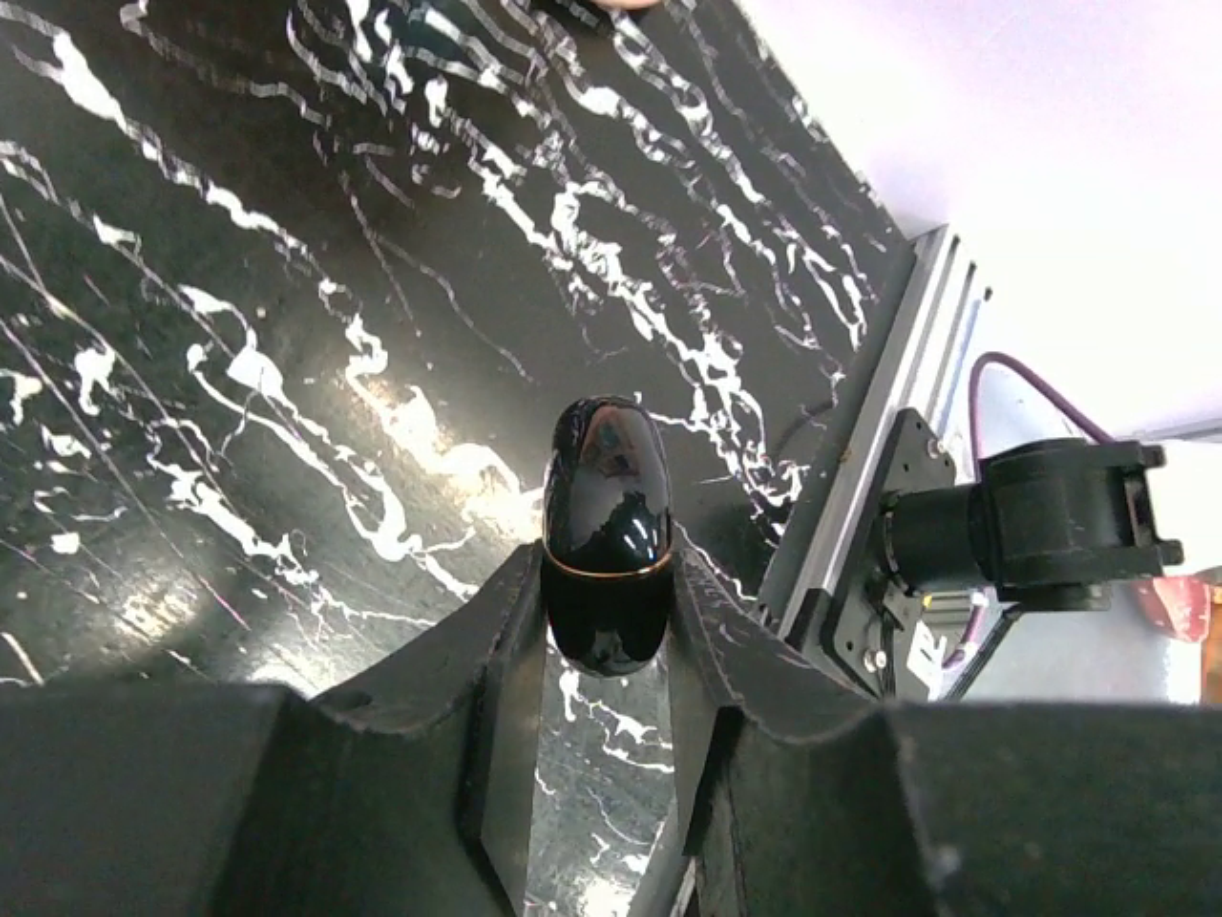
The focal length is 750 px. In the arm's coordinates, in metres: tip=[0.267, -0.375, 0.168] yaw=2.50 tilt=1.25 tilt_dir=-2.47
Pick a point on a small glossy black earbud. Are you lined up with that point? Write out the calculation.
Small glossy black earbud: at (608, 587)
Where the gripper would land if lowered vertically: (340, 615)
Gap right in the picture ≈ -0.013 m (measured in the arm's xy plane; from this camera angle, the point appears right of the landing spot)
Gap up in the picture ≈ -0.009 m (measured in the arm's xy plane; from this camera angle, the point appears above the landing spot)
Picture right, in the arm's axes = (cos(yaw), sin(yaw)) = (cos(2.50), sin(2.50)) = (-0.801, 0.598)
Picture up, in the arm's axes = (-sin(yaw), cos(yaw)) = (-0.598, -0.801)
Move = gap right × picture right + gap up × picture up = -0.013 × (-0.801, 0.598) + (-0.009) × (-0.598, -0.801) = (0.016, -0.001) m
New position = tip + move = (0.267, -0.375) + (0.016, -0.001) = (0.283, -0.376) m
Length of the move = √(0.016² + (-0.001)²) = 0.016 m
Lined up (within 0.02 m)? 0.016 < 0.02, so yes
